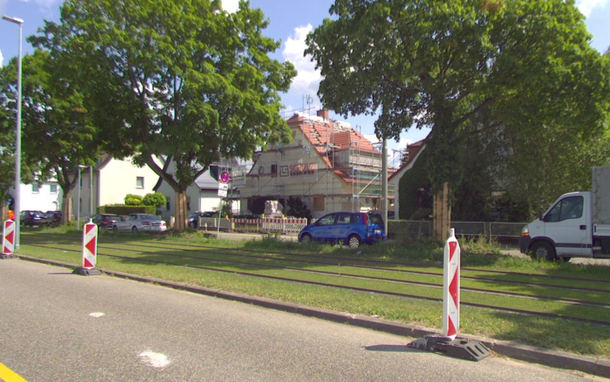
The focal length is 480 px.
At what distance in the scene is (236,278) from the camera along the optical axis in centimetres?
1099

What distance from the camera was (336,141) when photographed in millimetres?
41371

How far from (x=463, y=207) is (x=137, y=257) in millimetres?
16236

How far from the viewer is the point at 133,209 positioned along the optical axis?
48.1 m

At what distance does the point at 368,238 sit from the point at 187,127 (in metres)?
11.9

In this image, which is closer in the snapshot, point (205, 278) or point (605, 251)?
point (205, 278)

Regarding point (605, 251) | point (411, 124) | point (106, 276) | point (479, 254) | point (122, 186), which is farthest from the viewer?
point (122, 186)

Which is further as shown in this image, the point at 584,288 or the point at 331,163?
the point at 331,163

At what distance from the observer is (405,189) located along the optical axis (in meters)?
32.8

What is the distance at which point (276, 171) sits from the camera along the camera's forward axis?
4090 centimetres

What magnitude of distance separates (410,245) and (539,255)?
423 cm

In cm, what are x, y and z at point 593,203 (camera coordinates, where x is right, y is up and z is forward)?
(815, -33, 1302)

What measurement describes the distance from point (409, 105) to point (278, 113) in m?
11.9

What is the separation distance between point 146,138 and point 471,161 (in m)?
17.2

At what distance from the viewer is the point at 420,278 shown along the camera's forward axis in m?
10.8

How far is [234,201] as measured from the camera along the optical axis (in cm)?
4543

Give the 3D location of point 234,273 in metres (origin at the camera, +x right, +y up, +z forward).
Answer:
(-1.70, -1.96, 11.74)

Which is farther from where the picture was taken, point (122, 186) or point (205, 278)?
point (122, 186)

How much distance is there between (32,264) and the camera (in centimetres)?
1453

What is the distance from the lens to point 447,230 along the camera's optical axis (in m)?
16.2

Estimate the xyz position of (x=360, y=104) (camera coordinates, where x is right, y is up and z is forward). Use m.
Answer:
(2.27, 3.45, 19.48)

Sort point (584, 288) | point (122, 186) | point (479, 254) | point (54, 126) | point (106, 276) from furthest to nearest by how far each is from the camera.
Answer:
point (122, 186) > point (54, 126) > point (479, 254) > point (106, 276) > point (584, 288)

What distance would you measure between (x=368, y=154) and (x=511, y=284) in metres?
30.4
